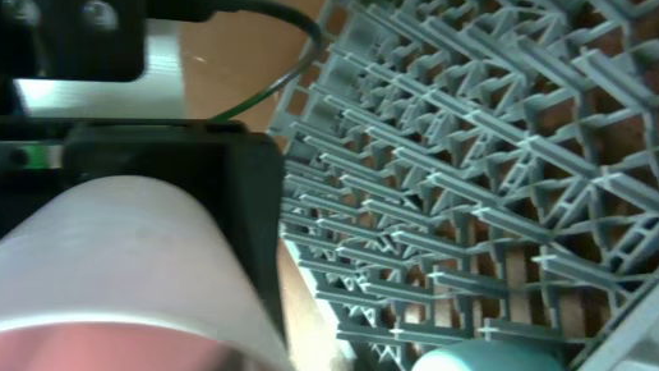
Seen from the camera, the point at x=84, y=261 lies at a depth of 6.5 centimetres.
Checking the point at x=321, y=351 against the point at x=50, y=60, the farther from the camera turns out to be the point at x=321, y=351.
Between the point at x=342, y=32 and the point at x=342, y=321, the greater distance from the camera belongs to the point at x=342, y=32.
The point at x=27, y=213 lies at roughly 13.7 centimetres from the camera.
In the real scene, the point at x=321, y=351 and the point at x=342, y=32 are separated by 41.4 centimetres, point to point.
